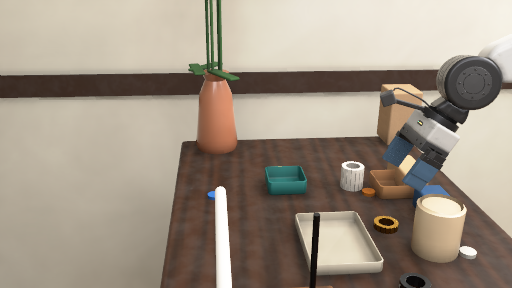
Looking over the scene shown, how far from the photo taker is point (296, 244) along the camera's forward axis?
0.937 m

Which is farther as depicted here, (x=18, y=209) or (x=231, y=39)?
(x=18, y=209)

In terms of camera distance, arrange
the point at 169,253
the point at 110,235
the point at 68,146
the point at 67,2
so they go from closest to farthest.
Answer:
the point at 169,253
the point at 67,2
the point at 68,146
the point at 110,235

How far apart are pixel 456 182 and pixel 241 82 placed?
0.896m

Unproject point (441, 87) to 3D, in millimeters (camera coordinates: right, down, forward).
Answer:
(322, -98, 839)

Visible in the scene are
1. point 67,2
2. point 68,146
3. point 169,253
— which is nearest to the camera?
point 169,253

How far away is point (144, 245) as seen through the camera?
1791 millimetres

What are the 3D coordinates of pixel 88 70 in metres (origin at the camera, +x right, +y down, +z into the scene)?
(-0.532, -0.233, 1.538)

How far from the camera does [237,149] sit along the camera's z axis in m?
1.385

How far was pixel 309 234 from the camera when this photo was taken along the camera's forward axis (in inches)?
37.98

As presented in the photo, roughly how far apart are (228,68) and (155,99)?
0.856 ft

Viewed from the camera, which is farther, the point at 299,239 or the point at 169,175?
the point at 169,175

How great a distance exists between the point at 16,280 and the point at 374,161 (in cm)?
138.3

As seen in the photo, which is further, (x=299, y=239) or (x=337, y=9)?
(x=337, y=9)

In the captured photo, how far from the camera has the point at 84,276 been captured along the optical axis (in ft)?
5.963

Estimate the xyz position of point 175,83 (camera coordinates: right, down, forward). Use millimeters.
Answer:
(-260, -195, 1564)

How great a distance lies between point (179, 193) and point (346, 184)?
393mm

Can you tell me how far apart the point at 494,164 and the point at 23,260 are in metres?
1.768

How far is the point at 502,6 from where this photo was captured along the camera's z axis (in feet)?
5.175

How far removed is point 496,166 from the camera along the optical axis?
1.797m

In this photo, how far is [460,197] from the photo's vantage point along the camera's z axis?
112.1 centimetres

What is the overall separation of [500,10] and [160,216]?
1.351 metres

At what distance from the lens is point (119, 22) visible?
1.492 metres
